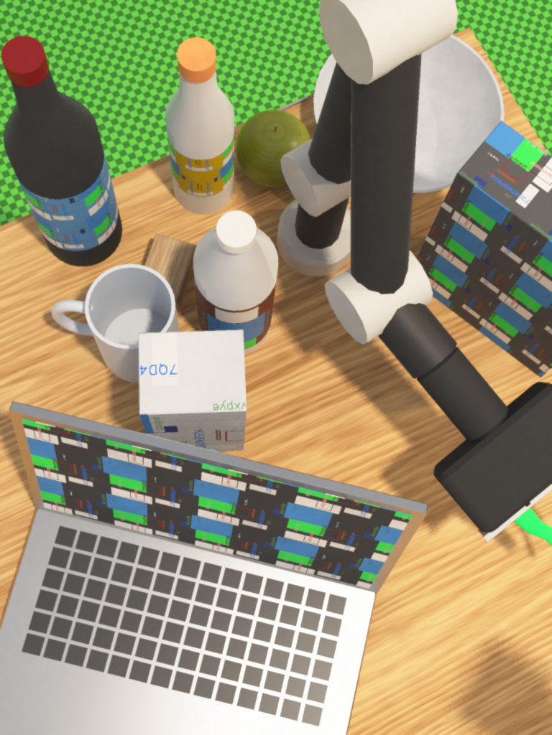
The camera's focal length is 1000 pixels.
Which is nearer to us in this shot, the mug located at column 122, row 314 or the surface at column 395, row 102?
The surface at column 395, row 102
Which is nearer to us in this shot, the surface at column 539, row 339 or the box located at column 194, row 387?
The box located at column 194, row 387
Which is nearer to us in this shot, the bottle located at column 59, row 161 or the surface at column 171, row 54?
The bottle located at column 59, row 161
Work out how much farther the surface at column 509, row 532 lies from the camera than the surface at column 110, row 470 does. Round it. Don't use digits.
Fourteen centimetres
